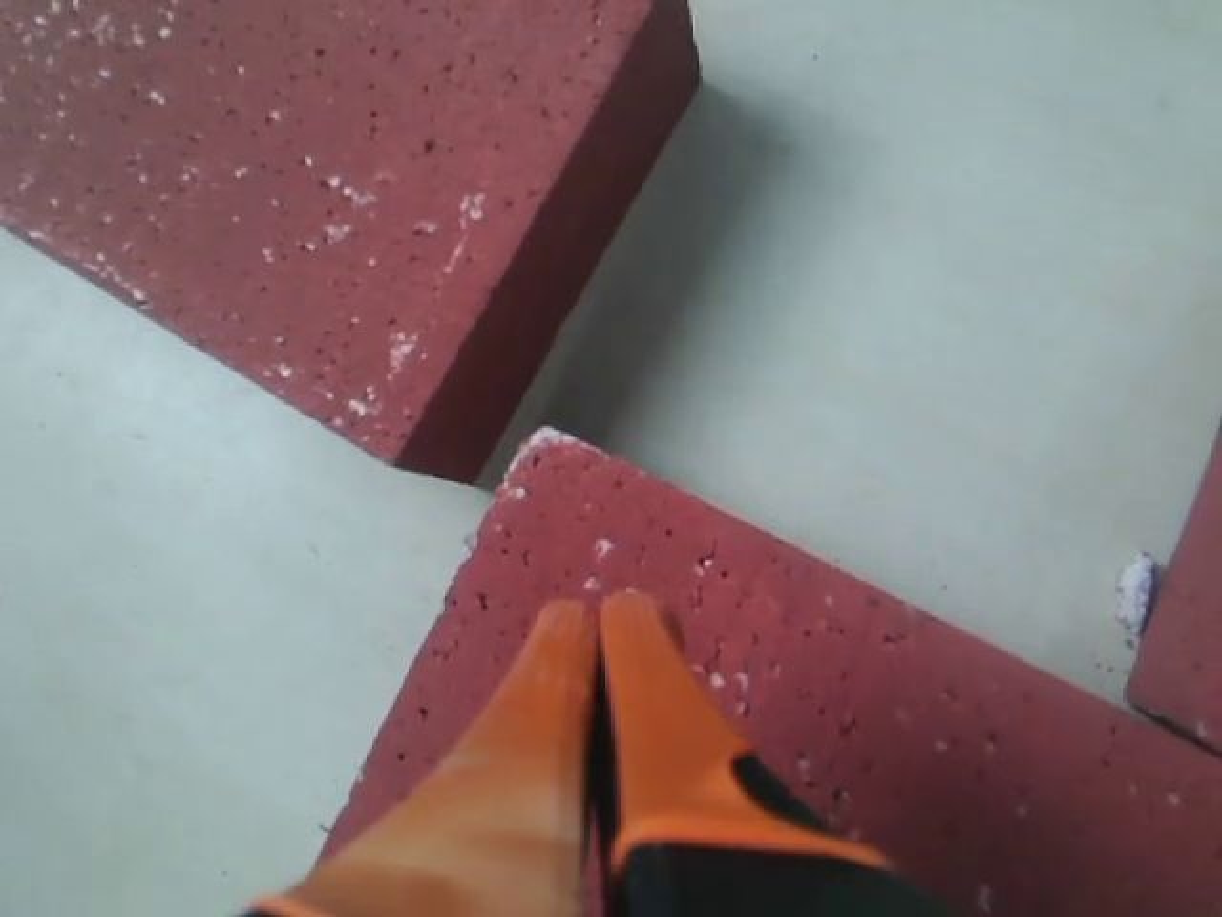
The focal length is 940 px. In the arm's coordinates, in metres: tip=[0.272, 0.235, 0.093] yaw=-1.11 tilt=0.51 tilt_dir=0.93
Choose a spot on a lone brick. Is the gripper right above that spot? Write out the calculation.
Lone brick: at (327, 191)
Where the gripper would land: (673, 617)
Gap right in the picture ≈ -0.074 m
Gap up in the picture ≈ 0.085 m
Picture right, in the arm's axes = (cos(yaw), sin(yaw)) = (cos(-1.11), sin(-1.11)) = (0.445, -0.896)
Picture up, in the arm's axes = (-sin(yaw), cos(yaw)) = (0.896, 0.445)
Move = gap right × picture right + gap up × picture up = -0.074 × (0.445, -0.896) + 0.085 × (0.896, 0.445) = (0.043, 0.104) m
Target = tip + move = (0.272, 0.235) + (0.043, 0.104) = (0.315, 0.339) m
Distance to move = √(0.043² + 0.104²) = 0.113 m
Lined up (within 0.02 m)? 0.113 ≥ 0.02, so no
